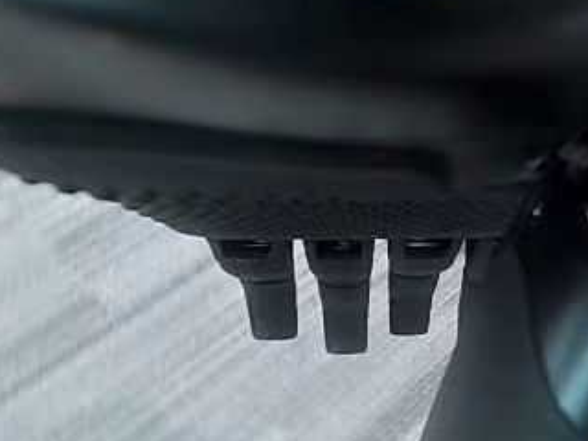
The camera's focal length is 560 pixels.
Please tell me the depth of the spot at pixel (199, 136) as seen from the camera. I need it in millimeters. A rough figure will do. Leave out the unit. 62
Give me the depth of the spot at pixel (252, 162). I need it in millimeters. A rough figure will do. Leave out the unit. 65
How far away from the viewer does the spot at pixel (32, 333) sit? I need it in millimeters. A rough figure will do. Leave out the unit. 620
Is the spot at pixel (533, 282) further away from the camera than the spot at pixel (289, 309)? No.
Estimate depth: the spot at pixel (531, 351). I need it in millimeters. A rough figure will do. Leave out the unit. 62
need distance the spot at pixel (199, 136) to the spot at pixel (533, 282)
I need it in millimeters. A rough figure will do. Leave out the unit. 42
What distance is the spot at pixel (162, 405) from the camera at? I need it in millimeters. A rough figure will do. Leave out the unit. 592
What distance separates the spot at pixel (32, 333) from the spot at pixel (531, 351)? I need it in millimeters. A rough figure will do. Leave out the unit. 638
